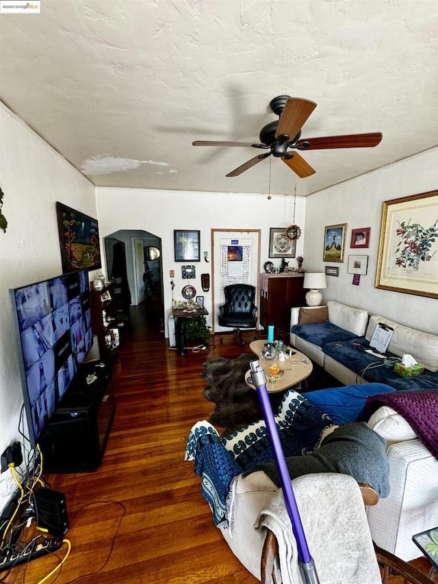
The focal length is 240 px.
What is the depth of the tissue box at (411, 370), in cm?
226.6
